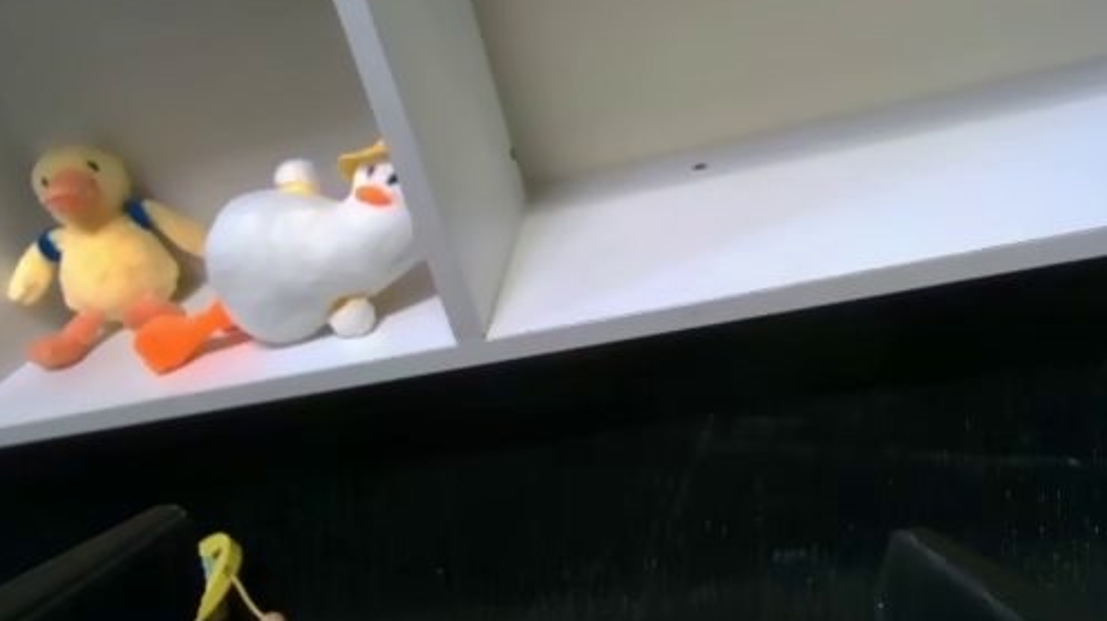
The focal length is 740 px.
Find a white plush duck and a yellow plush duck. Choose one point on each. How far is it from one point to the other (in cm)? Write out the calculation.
White plush duck: at (307, 251), depth: about 34.0 cm
Yellow plush duck: at (108, 253), depth: about 43.1 cm
Difference in the image plane: about 14.9 cm
Depth difference = 43.1 - 34.0 = 9.1 cm
Straight-line distance = sqrt(difference in the image plane^2 + depth difference^2) = sqrt(14.9^2 + 9.1^2) = 17.5 cm
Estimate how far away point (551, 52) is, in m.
0.444
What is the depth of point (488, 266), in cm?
34.7
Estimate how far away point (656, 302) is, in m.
0.311
